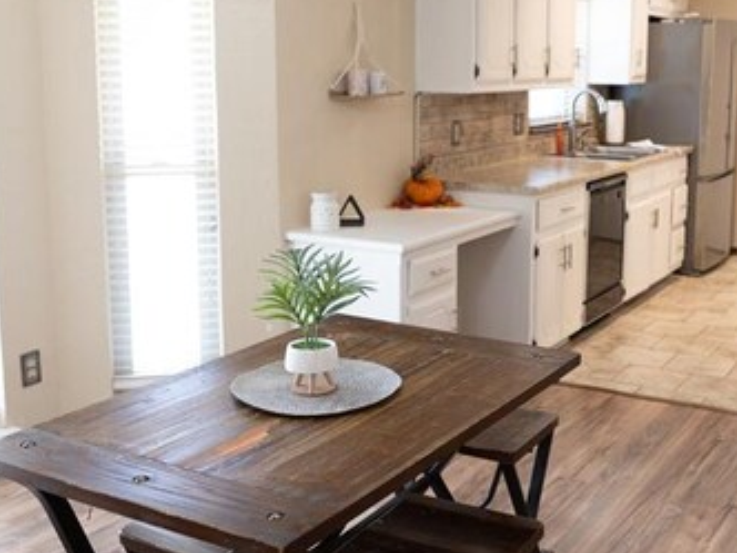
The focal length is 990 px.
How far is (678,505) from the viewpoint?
3.39 meters

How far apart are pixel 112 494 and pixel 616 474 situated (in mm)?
2279

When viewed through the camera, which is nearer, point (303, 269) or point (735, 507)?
point (303, 269)

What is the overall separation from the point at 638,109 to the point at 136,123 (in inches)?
156

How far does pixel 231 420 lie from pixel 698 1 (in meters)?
6.45

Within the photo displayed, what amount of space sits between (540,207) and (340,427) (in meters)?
2.71

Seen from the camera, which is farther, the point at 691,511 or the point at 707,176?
the point at 707,176

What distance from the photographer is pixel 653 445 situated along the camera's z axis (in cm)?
391

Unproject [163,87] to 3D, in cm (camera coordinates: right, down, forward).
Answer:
(-80, -75, 392)

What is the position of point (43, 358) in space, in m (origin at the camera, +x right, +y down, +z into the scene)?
(-1.25, 0.31, 3.97)

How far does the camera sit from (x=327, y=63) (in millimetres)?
4153

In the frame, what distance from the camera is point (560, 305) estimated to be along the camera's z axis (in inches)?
195

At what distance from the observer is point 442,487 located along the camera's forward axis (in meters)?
2.83

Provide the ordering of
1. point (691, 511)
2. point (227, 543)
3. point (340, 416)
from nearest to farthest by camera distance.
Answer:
point (227, 543) < point (340, 416) < point (691, 511)

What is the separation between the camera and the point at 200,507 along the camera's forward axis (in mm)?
1805

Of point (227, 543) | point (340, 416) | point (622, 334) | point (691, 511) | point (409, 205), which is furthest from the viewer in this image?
point (622, 334)

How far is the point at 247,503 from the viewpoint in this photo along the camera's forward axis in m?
1.81

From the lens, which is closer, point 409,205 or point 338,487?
point 338,487

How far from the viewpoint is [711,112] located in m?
6.62

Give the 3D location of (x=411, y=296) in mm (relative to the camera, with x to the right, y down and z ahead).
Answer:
(173, 77, 3890)

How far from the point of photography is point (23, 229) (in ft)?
12.5

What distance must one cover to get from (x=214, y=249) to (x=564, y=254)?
1829 millimetres

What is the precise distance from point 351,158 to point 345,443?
8.07 feet
